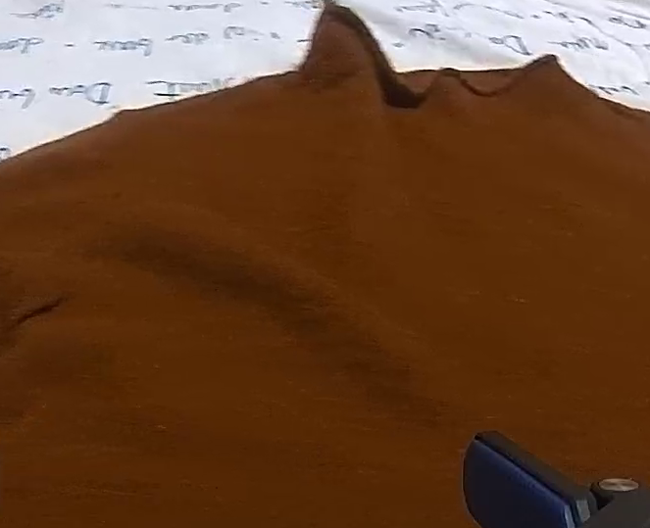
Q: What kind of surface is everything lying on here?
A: White fabric printed with writing
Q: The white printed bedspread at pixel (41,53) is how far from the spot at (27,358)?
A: 27.3 centimetres
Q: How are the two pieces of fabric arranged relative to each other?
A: The brown cloth is lying on top of the white printed fabric.
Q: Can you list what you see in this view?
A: Brown cloth, white printed fabric, part of the gripper
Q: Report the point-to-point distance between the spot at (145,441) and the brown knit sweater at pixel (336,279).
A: 8.9 centimetres
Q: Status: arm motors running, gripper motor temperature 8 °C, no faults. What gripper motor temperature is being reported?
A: The gripper motor temperature is reported as 8 °C.
